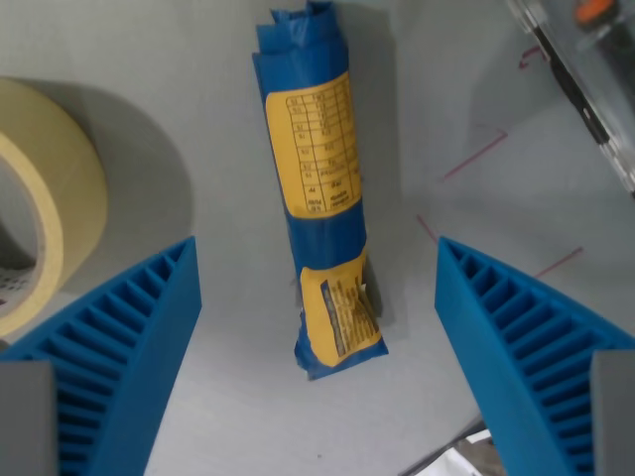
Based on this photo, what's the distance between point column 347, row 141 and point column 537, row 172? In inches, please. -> 3.5 in.
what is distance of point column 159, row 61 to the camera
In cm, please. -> 24.0 cm.
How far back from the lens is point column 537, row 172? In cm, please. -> 25.5 cm.
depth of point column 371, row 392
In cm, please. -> 30.1 cm.
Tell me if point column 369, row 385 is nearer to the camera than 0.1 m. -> Nope.
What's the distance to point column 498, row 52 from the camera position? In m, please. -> 0.237 m.
